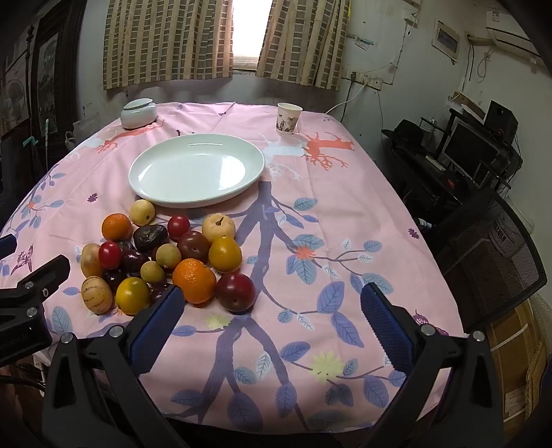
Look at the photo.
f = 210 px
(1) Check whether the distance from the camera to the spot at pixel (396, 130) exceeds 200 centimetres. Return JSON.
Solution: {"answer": false}
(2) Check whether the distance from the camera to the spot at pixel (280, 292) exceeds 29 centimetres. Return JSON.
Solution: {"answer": false}
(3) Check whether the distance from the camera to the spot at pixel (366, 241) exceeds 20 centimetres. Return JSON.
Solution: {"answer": true}
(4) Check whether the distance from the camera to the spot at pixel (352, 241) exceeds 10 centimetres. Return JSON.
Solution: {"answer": true}
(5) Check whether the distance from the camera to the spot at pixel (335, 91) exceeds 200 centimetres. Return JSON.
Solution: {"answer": false}
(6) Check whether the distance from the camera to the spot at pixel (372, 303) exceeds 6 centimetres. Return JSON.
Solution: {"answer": true}
